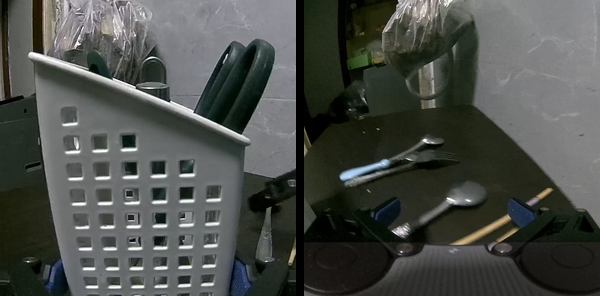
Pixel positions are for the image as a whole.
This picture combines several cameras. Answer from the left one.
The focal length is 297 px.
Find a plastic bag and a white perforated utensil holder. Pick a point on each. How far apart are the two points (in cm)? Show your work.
Plastic bag: pixel (101, 18), depth ≈ 49.9 cm
White perforated utensil holder: pixel (145, 203), depth ≈ 8.9 cm
Gap in the image plane ≈ 32.4 cm
Depth gap = 49.9 − 8.9 = 41.0 cm
Total distance = √(gap in the image plane² + depth gap²) = √(32.4² + 41.0²) = 52.3 cm
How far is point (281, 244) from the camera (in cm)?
28.6
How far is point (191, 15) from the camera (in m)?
0.54
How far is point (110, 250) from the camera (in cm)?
9.4
